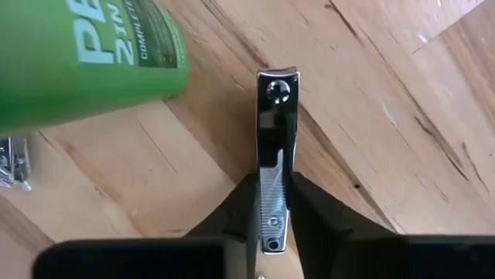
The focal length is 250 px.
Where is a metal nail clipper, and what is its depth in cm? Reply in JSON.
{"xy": [277, 80], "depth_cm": 8.0}
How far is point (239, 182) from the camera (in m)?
0.097
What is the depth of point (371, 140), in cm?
9.1
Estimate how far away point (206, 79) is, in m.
0.086
